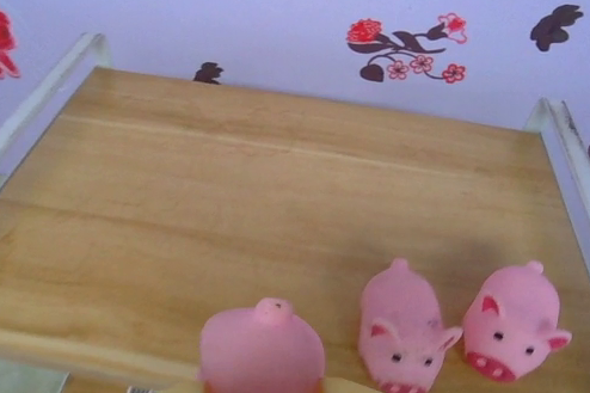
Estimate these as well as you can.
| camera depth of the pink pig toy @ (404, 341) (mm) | 163 |
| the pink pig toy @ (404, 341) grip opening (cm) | 3.5 |
